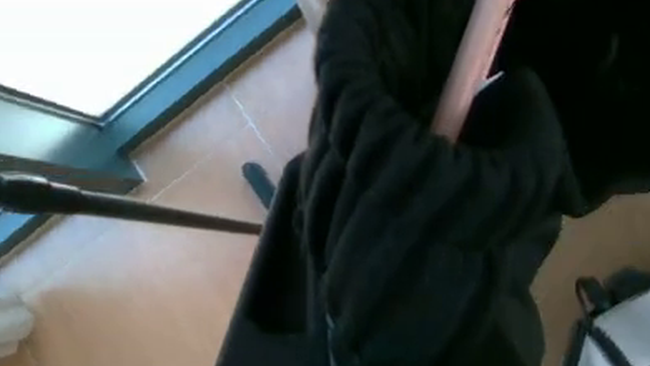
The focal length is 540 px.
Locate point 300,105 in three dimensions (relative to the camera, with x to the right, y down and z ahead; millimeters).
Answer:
(-57, -175, 1232)

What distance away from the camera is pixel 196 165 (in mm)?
1267

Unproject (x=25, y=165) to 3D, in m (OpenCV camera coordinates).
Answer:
(-0.526, -0.031, 0.931)

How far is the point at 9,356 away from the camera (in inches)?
51.66

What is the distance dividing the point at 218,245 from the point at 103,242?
300 millimetres

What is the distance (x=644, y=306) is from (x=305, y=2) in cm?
72.4

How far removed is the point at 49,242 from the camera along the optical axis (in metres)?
1.327

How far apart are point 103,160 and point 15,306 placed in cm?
42.5

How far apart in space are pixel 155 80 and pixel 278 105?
0.978ft

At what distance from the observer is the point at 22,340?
1309 mm

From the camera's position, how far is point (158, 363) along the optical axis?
4.017 ft

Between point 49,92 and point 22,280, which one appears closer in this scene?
point 49,92

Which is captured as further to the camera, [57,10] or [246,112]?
[246,112]

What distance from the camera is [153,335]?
4.051 ft

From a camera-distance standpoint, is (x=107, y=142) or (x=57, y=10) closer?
(x=57, y=10)

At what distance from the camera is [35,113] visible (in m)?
1.063

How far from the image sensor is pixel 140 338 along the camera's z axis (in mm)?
1240

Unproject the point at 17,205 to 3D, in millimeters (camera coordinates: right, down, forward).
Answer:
(-240, 17, 412)

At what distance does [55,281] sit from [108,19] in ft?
2.199

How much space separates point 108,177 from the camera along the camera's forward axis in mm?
1162

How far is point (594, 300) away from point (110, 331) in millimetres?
1024
